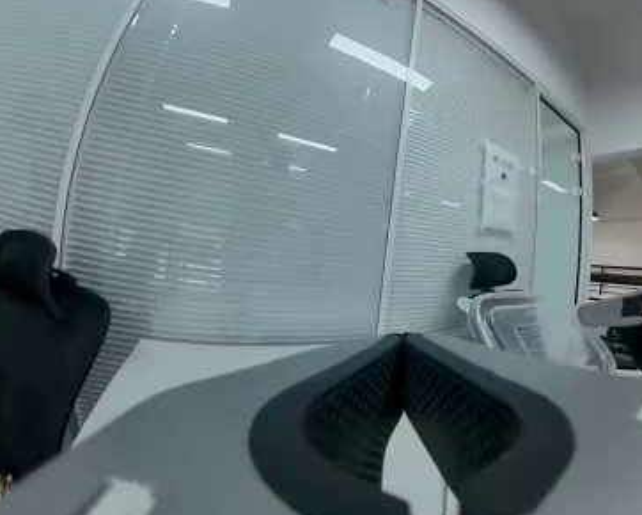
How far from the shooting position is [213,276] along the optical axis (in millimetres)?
857

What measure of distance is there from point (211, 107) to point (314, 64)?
0.396 metres

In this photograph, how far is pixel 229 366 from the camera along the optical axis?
74.5cm

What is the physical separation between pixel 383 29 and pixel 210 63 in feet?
2.427

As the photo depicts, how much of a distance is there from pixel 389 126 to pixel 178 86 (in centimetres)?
76.8

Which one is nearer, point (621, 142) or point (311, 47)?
point (311, 47)

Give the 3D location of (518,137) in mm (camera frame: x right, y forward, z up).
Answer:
(1178, 1212, 716)

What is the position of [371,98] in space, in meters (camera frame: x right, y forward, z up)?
(0.170, 0.921, 0.620)

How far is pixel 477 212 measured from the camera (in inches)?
45.34

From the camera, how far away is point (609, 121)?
136.2 centimetres

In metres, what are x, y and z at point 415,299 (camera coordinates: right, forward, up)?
(0.389, 1.088, -0.186)

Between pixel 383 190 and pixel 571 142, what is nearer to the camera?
pixel 383 190

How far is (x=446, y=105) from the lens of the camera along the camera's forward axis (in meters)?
1.029

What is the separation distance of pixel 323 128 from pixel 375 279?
0.590 m

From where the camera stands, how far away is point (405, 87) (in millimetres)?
954

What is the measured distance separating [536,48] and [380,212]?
200.5cm

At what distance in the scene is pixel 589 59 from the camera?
1409 mm

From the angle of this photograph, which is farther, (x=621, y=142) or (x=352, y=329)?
(x=621, y=142)

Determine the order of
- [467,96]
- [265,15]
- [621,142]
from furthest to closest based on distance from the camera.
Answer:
[621,142] > [467,96] > [265,15]

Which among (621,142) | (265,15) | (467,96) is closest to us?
(265,15)

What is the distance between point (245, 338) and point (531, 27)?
9.130 ft

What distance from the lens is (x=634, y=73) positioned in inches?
39.88

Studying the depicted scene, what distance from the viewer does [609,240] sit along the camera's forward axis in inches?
131.13
